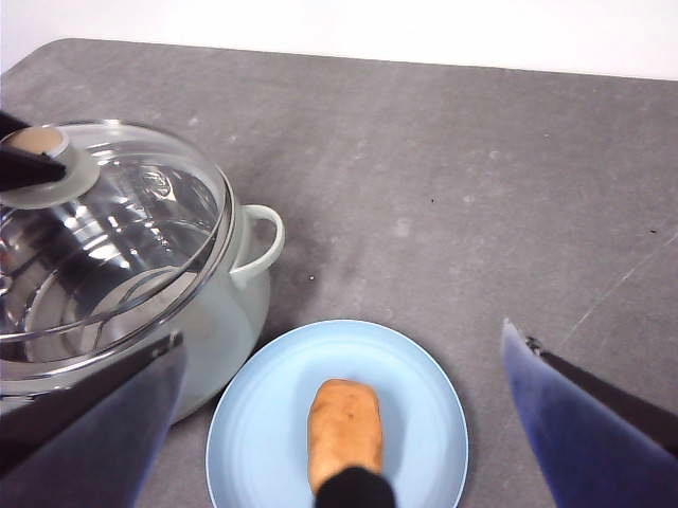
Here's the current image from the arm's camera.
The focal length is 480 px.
Question: What's the depth of the lid located at (118, 245) in this frame? Answer in cm.
Answer: 46.9

Question: What's the depth of the plate located at (254, 434) in this frame? Answer in cm.
Answer: 39.3

Question: What's the depth of the surface at (287, 133) in this frame? Answer in cm.
Answer: 65.2

Question: What's the depth of the surface at (118, 269) in this frame? Answer in cm.
Answer: 47.9

Question: What's the depth of the surface at (372, 414) in this frame? Answer in cm.
Answer: 34.6

Question: What's the depth of the surface at (391, 279) in this frame? Answer in cm.
Answer: 48.3

Question: camera to the surface at (25, 413) distance pls
Answer in cm.
Answer: 8.4

Question: the camera and the surface at (219, 239) more than 70cm apart? Write 1 for yes and 0 for no.
Answer: 0

